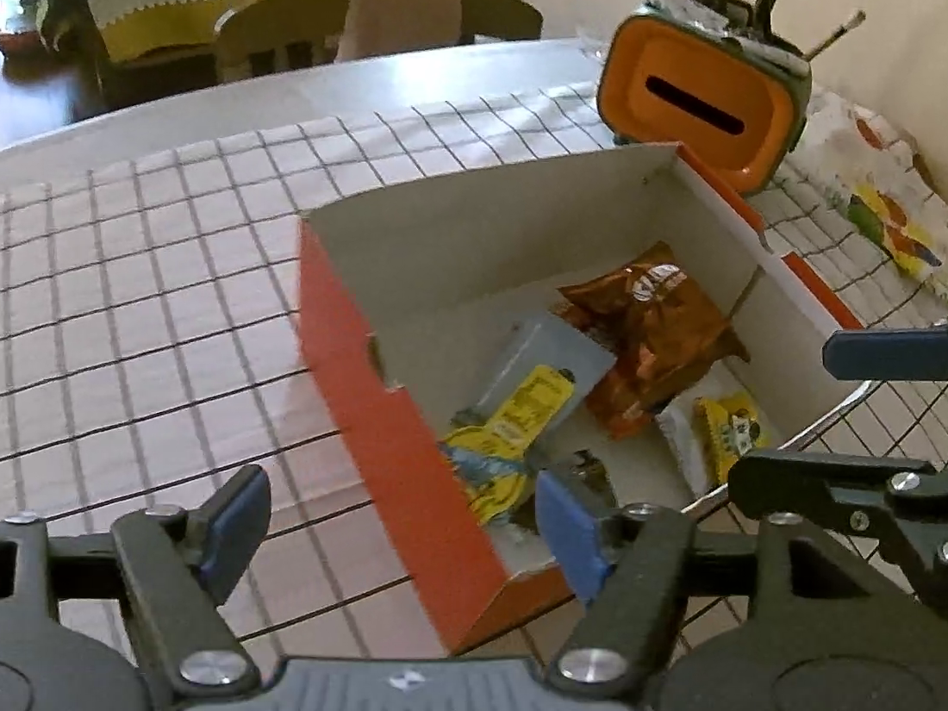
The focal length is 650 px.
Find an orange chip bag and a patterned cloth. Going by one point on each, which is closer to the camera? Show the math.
Orange chip bag: pixel (667, 330), depth: about 34.5 cm
Patterned cloth: pixel (83, 350), depth: about 38.4 cm
Comparison: 34.5 < 38.4
Answer: orange chip bag
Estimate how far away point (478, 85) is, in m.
0.65
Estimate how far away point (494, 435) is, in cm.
34.0
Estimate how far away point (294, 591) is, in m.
0.30
